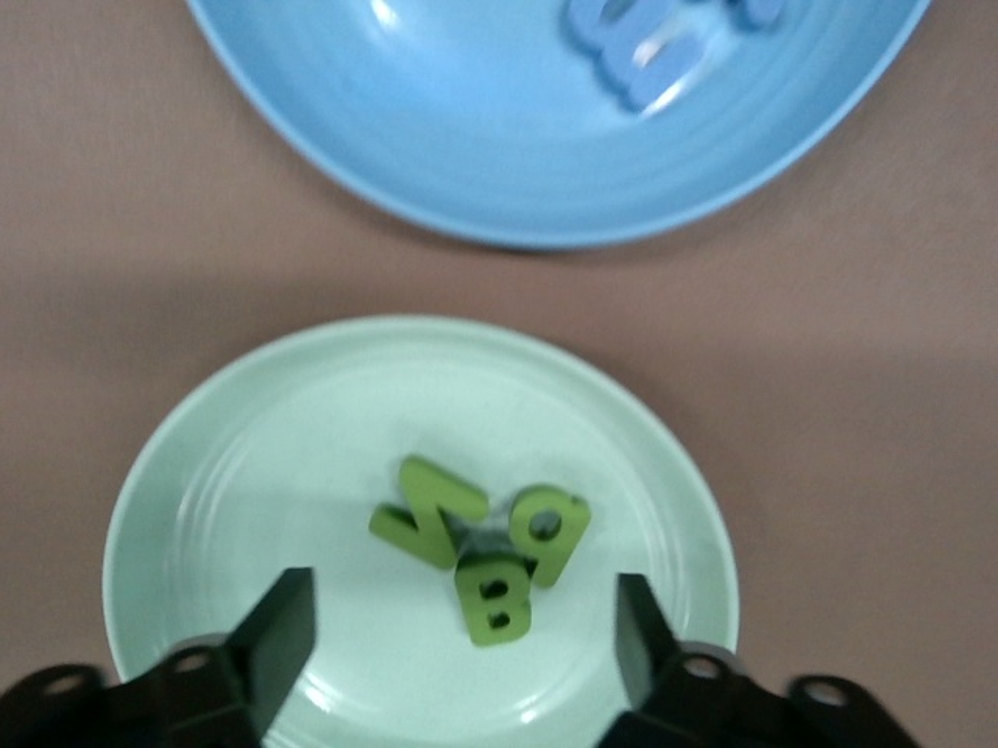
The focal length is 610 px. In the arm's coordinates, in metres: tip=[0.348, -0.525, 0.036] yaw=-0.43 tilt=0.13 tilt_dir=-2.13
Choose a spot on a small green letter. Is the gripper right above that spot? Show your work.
Small green letter: at (493, 583)
Where the gripper would land: (473, 552)
Gap right in the picture ≈ 0.006 m
Gap up in the picture ≈ -0.011 m
Picture right, in the arm's axes = (cos(yaw), sin(yaw)) = (cos(-0.43), sin(-0.43)) = (0.909, -0.417)
Picture up, in the arm's axes = (-sin(yaw), cos(yaw)) = (0.417, 0.909)
Move = gap right × picture right + gap up × picture up = 0.006 × (0.909, -0.417) + (-0.011) × (0.417, 0.909) = (0.001, -0.013) m
New position = tip + move = (0.348, -0.525) + (0.001, -0.013) = (0.349, -0.538) m
Length of the move = √(0.001² + (-0.013)²) = 0.013 m
Lined up (within 0.02 m)? 0.013 < 0.02, so yes
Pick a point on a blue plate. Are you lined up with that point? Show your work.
Blue plate: at (459, 112)
Where the gripper would land: (473, 552)
Gap right in the picture ≈ 0.001 m
Gap up in the picture ≈ 0.132 m
Picture right, in the arm's axes = (cos(yaw), sin(yaw)) = (cos(-0.43), sin(-0.43)) = (0.909, -0.417)
Picture up, in the arm's axes = (-sin(yaw), cos(yaw)) = (0.417, 0.909)
Move = gap right × picture right + gap up × picture up = 0.001 × (0.909, -0.417) + 0.132 × (0.417, 0.909) = (0.056, 0.120) m
New position = tip + move = (0.348, -0.525) + (0.056, 0.120) = (0.404, -0.405) m
Length of the move = √(0.056² + 0.120²) = 0.132 m
Lined up (within 0.02 m)? 0.132 ≥ 0.02, so no
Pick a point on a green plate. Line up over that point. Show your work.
Green plate: at (265, 476)
Where the gripper would land: (473, 552)
Gap right in the picture ≈ -0.066 m
Gap up in the picture ≈ 0.026 m
Picture right, in the arm's axes = (cos(yaw), sin(yaw)) = (cos(-0.43), sin(-0.43)) = (0.909, -0.417)
Picture up, in the arm's axes = (-sin(yaw), cos(yaw)) = (0.417, 0.909)
Move = gap right × picture right + gap up × picture up = -0.066 × (0.909, -0.417) + 0.026 × (0.417, 0.909) = (-0.049, 0.051) m
New position = tip + move = (0.348, -0.525) + (-0.049, 0.051) = (0.299, -0.474) m
Length of the move = √((-0.049)² + 0.051²) = 0.071 m
Lined up already (within 0.02 m)? 0.071 ≥ 0.02, so no
